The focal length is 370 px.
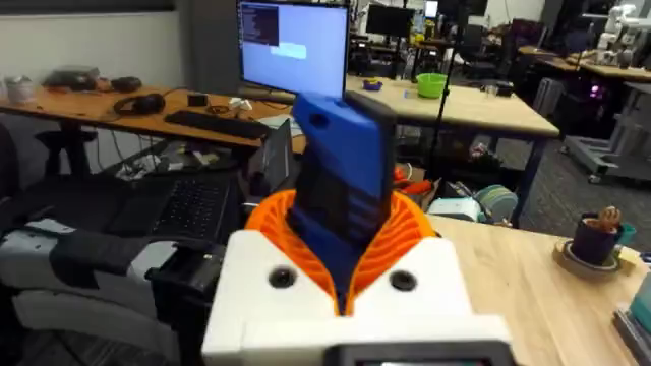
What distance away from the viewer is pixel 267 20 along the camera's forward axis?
1.744 metres

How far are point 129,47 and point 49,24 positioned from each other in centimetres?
68.9

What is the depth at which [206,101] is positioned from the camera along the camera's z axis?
2.061 meters

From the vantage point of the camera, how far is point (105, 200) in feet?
5.680

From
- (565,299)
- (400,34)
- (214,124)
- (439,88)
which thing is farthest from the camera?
(400,34)

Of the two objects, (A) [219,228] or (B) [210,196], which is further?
(B) [210,196]

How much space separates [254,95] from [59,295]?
2.064m

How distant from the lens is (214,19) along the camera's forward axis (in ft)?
11.120

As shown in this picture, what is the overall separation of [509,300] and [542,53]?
254.96 inches

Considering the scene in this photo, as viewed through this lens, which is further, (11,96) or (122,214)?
(11,96)

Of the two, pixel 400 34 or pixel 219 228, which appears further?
pixel 400 34

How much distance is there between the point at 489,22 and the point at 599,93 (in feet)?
8.231

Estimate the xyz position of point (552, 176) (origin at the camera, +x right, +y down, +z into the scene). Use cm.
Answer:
(226.5, -0.7, 377.1)

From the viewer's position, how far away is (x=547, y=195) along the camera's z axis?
3.344m

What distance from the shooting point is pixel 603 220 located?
2.365 ft

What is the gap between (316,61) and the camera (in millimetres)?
1618

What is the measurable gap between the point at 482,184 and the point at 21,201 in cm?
253.2

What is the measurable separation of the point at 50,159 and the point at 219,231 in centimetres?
168.1

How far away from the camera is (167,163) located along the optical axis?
3.328 metres

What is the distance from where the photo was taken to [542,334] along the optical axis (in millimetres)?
612

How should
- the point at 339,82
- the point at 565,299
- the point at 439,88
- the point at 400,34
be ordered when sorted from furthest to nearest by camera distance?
the point at 400,34, the point at 439,88, the point at 339,82, the point at 565,299

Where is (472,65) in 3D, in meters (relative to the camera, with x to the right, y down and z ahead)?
(2.680, -2.100, 6.979)

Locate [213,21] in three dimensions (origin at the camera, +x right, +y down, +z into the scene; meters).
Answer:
(-1.067, -1.423, 3.398)
